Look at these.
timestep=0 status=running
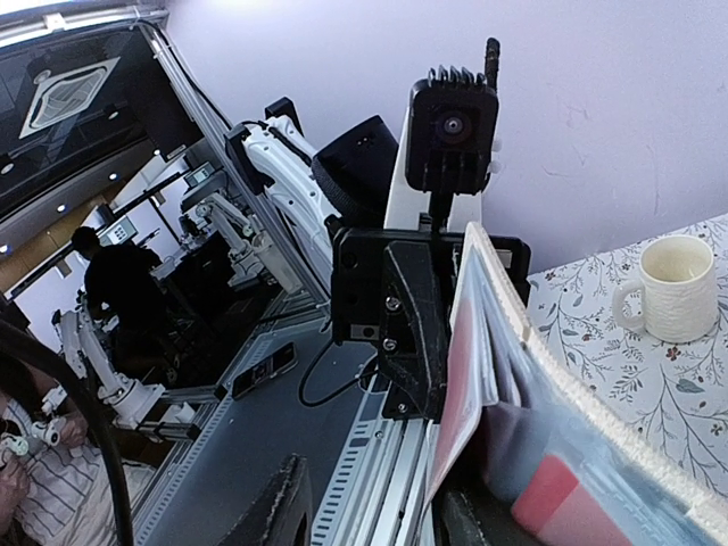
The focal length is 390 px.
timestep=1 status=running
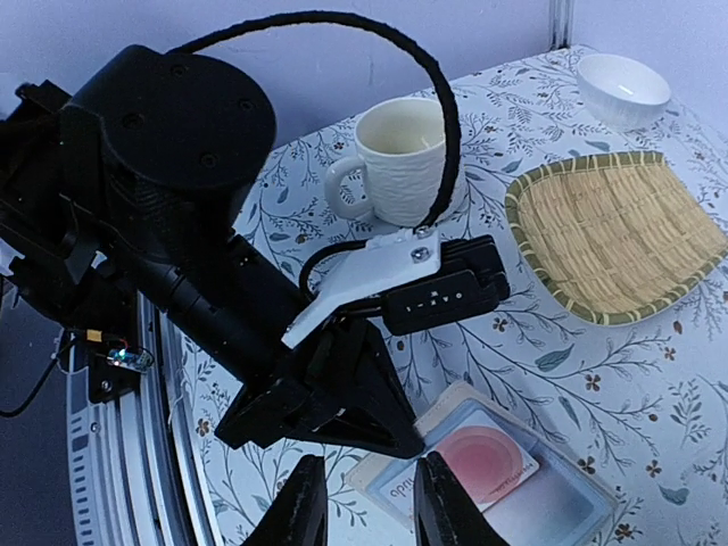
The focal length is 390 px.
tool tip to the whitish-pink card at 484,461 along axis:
7cm
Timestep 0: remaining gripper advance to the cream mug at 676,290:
20cm
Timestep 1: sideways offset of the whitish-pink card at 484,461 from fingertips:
7cm to the right
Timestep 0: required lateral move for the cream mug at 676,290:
Right
